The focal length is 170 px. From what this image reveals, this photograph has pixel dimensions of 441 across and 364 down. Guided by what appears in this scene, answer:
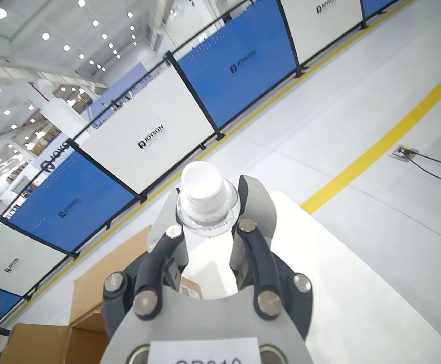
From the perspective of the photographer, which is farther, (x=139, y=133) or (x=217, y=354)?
(x=139, y=133)

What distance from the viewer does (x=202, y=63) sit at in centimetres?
200.2

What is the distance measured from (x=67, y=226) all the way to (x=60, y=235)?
177 mm

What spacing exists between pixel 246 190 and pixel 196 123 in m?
2.390

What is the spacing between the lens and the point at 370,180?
957 mm

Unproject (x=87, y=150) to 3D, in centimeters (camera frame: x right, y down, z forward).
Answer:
(-157.2, -40.8, 202.1)

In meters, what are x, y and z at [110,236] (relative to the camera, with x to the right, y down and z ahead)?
(-1.473, 0.744, 2.340)

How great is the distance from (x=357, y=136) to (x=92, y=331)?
1816 mm

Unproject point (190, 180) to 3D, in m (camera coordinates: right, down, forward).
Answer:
(-0.012, -0.001, 0.082)

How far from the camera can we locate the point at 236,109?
2425 mm

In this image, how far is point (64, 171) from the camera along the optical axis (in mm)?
2001

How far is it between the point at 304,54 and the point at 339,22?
821 millimetres

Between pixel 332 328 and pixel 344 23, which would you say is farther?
pixel 344 23

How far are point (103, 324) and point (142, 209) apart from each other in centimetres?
210.4

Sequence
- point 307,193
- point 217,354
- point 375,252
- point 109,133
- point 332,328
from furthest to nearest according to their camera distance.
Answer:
point 109,133, point 307,193, point 375,252, point 332,328, point 217,354

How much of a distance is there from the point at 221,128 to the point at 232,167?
2.930ft

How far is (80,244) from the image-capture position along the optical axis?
2485 mm

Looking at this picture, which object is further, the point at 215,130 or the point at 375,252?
the point at 215,130

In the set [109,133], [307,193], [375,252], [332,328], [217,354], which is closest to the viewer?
[217,354]

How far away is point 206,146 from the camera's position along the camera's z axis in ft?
8.404

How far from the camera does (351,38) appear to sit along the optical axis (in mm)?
2366

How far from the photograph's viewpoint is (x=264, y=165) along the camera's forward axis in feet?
5.208

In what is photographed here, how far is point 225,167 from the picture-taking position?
6.316ft
